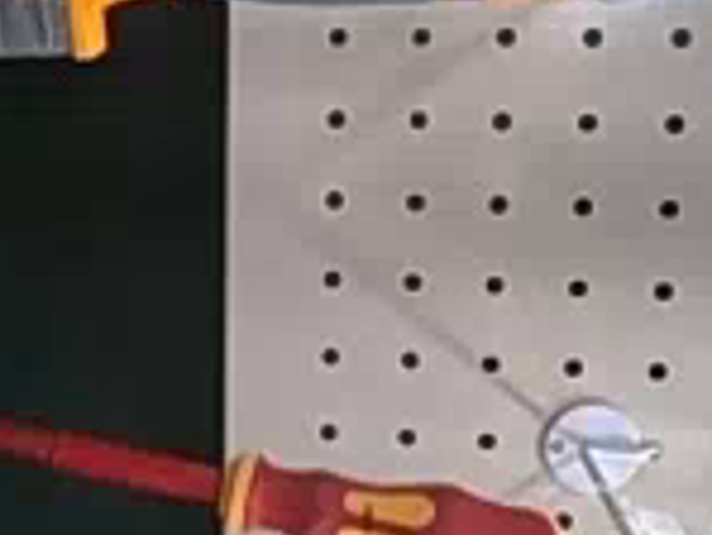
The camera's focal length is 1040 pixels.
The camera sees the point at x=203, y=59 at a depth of 15 inches.
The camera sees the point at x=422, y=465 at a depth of 15 inches.
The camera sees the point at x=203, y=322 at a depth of 16 inches.
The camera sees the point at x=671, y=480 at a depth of 15 inches.
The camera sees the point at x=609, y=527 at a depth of 15 inches.
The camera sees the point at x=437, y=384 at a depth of 15 inches.
